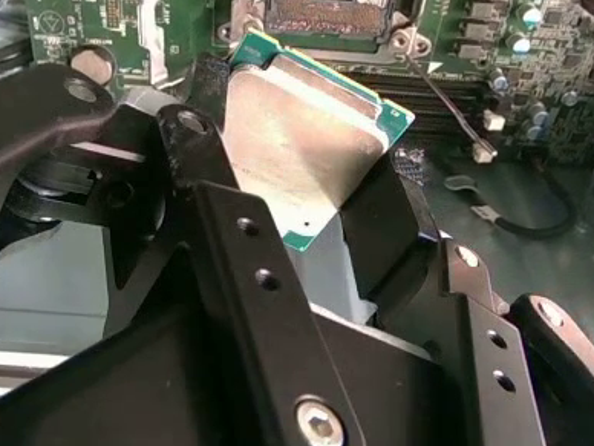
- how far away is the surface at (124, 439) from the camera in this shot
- About 0.063 m from the camera.
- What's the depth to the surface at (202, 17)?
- The depth is 0.278 m.
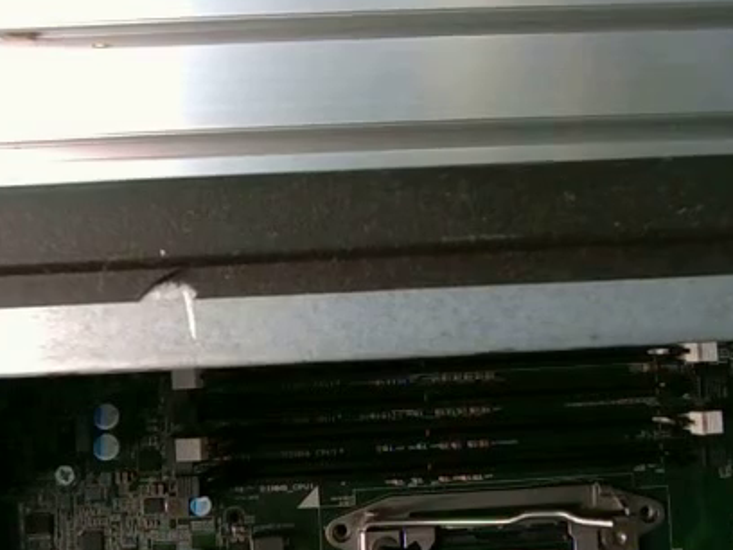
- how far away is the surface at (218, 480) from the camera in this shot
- About 0.208 m from the camera.
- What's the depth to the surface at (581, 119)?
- The depth is 0.244 m.
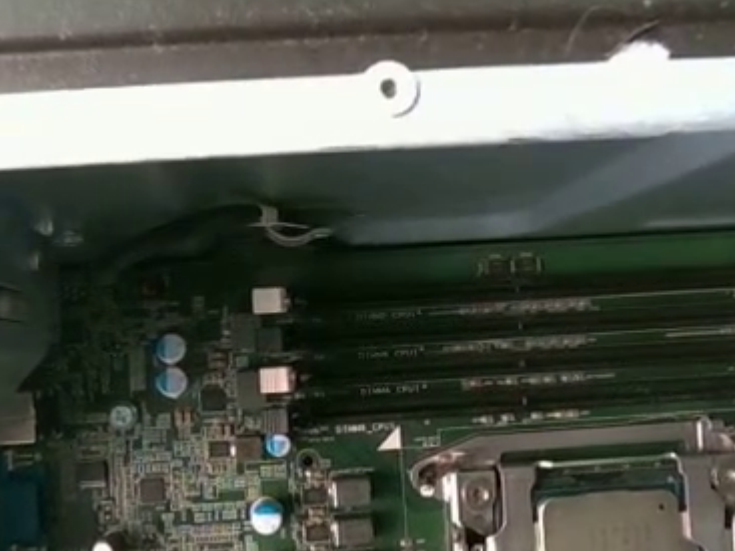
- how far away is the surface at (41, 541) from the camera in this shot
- About 0.199 m from the camera.
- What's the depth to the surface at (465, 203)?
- The depth is 0.191 m.
